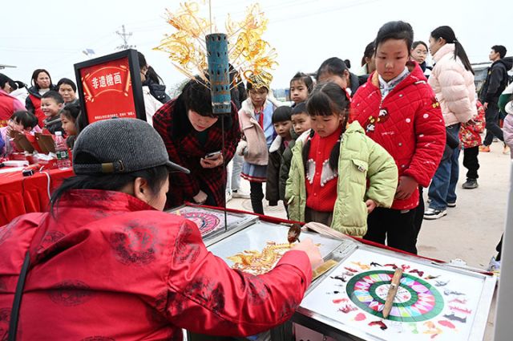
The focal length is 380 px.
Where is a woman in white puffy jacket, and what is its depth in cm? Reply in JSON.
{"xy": [453, 112], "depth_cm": 295.1}
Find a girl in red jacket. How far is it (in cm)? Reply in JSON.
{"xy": [401, 131], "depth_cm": 176.6}
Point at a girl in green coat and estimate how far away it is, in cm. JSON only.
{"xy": [338, 168], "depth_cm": 165.3}
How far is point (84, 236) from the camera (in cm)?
89.9
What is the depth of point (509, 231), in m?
0.716
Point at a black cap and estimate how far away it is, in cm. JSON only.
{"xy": [120, 148], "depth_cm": 99.4}
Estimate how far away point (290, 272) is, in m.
1.055
